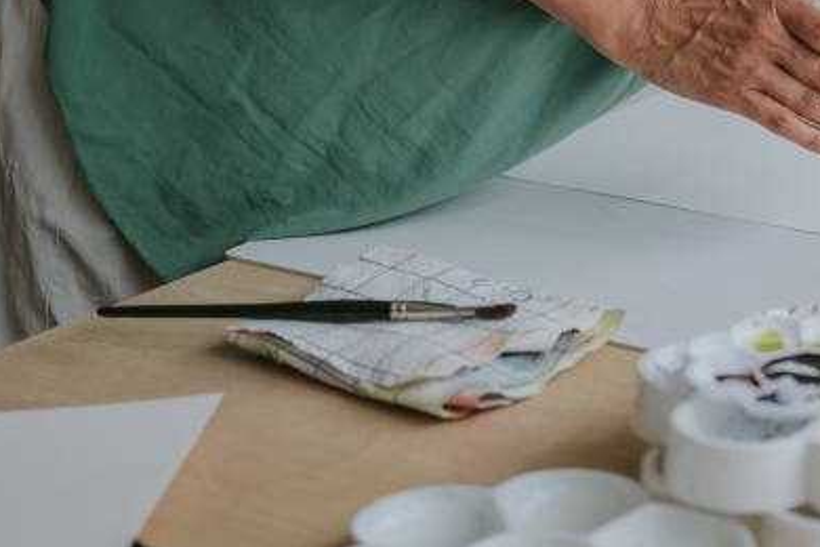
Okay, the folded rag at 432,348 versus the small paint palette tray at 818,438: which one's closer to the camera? the small paint palette tray
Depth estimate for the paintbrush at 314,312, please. about 1.24 m
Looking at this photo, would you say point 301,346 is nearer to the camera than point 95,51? yes
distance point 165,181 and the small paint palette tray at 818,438 about 0.60 m
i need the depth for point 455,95 about 1.49 m
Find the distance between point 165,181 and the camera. about 1.49 m
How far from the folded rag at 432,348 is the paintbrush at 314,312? about 0.07 m
